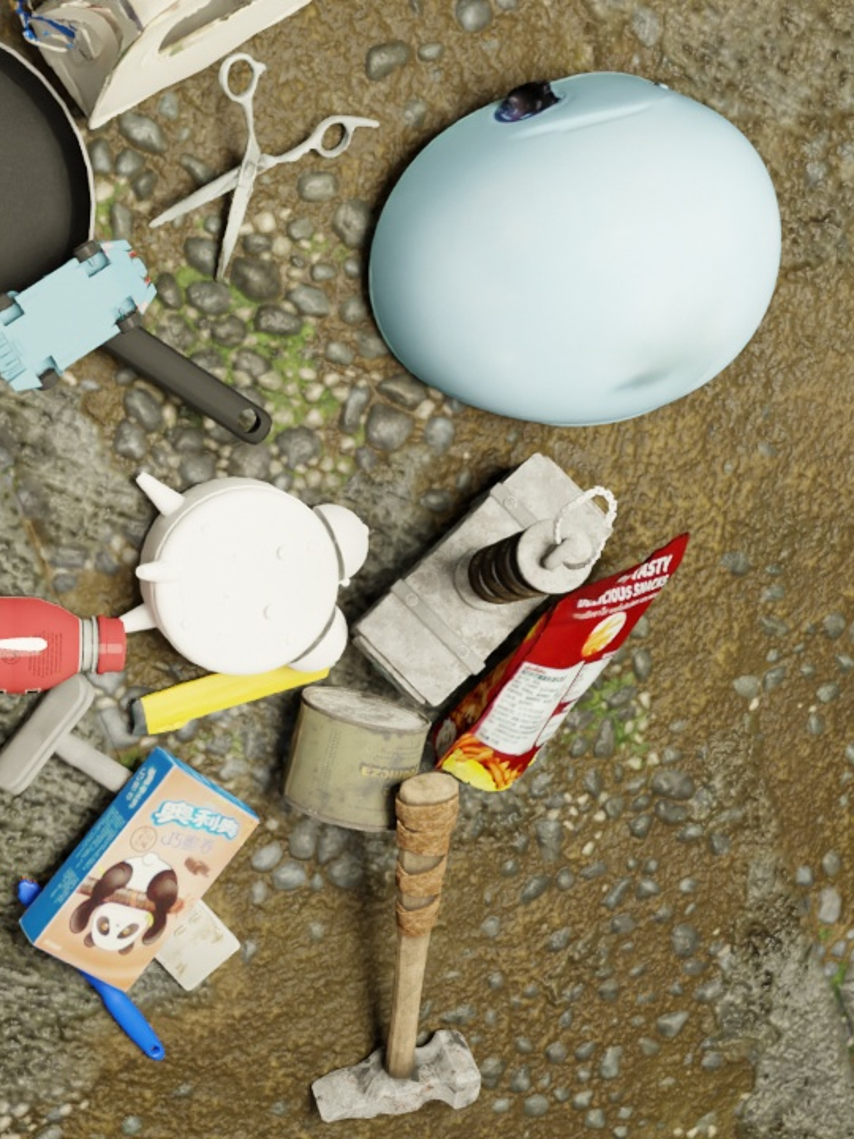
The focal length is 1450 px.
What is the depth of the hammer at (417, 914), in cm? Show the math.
Edge pixels: (430, 771), (454, 1107)
Real size parallel to the image plane ≈ 23.6 cm
Size in the image = √((454 - 430)² + (1107 - 771)²) = 337 px
Depth = focal length × real size / size in the image = 1450 × 23.6 / 337 = 101.5 cm
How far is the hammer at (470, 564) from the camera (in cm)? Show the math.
Edge pixels: (397, 689), (602, 487)
Real size parallel to the image plane ≈ 17.2 cm
Size in the image = √((602 - 397)² + (689 - 487)²) = 288 px
Depth = focal length × real size / size in the image = 1450 × 17.2 / 288 = 86.6 cm
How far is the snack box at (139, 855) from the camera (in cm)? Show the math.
Edge pixels: (232, 795), (93, 976)
Real size parallel to the image plane ≈ 15.3 cm
Size in the image = √((232 - 93)² + (976 - 795)²) = 228 px
Depth = focal length × real size / size in the image = 1450 × 15.3 / 228 = 97.3 cm
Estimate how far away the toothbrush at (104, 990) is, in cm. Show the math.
Edge pixels: (18, 881), (162, 1059)
Real size parallel to the image plane ≈ 16.0 cm
Size in the image = √((162 - 18)² + (1059 - 881)²) = 229 px
Depth = focal length × real size / size in the image = 1450 × 16.0 / 229 = 101.3 cm
